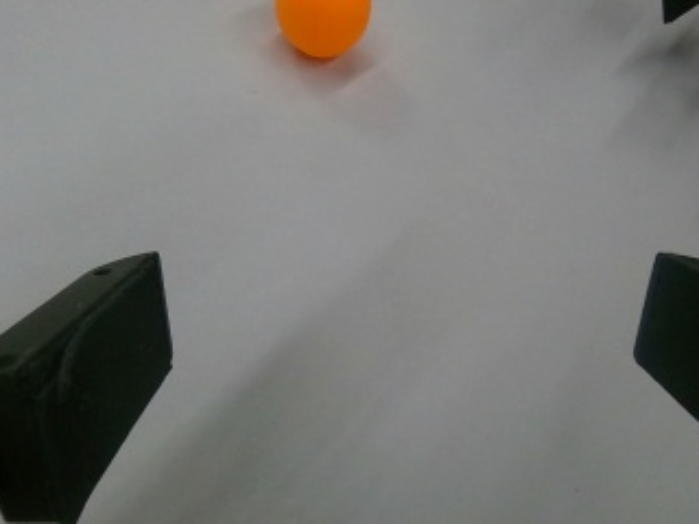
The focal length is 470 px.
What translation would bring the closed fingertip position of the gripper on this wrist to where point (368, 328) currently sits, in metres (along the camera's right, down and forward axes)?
(-0.005, 0.015, 0.043)

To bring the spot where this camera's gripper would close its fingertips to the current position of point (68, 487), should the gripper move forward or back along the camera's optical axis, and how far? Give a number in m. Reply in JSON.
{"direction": "back", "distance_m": 0.050}

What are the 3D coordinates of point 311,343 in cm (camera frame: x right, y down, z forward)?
(-1.2, 2.6, 15.0)

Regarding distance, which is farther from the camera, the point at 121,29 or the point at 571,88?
the point at 571,88

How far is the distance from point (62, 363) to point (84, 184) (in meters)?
0.12

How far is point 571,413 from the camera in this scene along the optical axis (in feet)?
0.51

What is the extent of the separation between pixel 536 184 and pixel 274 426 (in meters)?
0.14

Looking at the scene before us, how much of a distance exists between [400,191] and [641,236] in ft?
0.35

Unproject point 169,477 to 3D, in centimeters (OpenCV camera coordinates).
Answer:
(-4.8, 5.7, 12.5)

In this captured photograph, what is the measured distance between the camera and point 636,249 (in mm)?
195

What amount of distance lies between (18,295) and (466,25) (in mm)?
233

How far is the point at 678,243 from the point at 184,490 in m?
0.21

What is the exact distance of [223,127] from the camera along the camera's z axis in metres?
0.18

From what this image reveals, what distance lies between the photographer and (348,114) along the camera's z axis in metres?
0.20

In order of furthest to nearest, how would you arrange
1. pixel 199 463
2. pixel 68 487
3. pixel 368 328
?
pixel 368 328, pixel 199 463, pixel 68 487

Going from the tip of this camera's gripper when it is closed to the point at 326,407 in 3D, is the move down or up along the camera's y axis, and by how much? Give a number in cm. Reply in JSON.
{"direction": "down", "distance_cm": 3.7}

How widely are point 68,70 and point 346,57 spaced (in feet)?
0.37

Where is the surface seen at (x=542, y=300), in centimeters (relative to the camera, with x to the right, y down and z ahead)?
(7.1, 1.4, 17.4)

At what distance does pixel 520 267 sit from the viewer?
179 millimetres

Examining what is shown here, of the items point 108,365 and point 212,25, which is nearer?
point 108,365

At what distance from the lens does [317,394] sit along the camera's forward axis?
14.3 centimetres

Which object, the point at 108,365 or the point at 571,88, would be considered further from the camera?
the point at 571,88

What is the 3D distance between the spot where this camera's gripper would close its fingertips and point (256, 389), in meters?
0.06

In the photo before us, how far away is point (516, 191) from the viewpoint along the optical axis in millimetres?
197

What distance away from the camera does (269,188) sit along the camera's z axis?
174mm

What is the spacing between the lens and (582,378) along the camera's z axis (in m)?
0.16

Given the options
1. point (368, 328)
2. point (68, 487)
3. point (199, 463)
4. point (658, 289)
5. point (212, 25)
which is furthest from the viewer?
point (212, 25)
